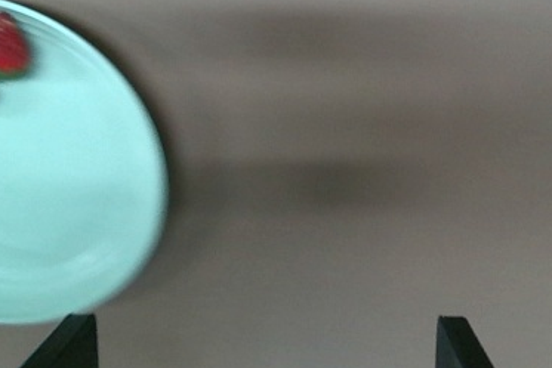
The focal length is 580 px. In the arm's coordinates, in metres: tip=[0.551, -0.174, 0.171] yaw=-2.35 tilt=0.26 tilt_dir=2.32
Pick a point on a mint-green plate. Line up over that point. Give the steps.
Mint-green plate: at (15, 212)
Spot straight below the gripper: (288, 115)
Offset right in the picture ~ -0.167 m
Offset up in the picture ~ -0.057 m
Picture right, in the arm's axes = (cos(yaw), sin(yaw)) = (cos(-2.35), sin(-2.35)) = (-0.703, -0.711)
Picture up, in the arm's axes = (-sin(yaw), cos(yaw)) = (0.711, -0.703)
Move = offset right * picture right + offset up * picture up = -0.167 * (-0.703, -0.711) + (-0.057) * (0.711, -0.703) = (0.077, 0.159) m
Goal = tip + move = (0.551, -0.174) + (0.077, 0.159) = (0.628, -0.015) m
Distance to move = sqrt(0.077**2 + 0.159**2) = 0.177 m
Already lined up (within 0.02 m)? 0.177 >= 0.02, so no
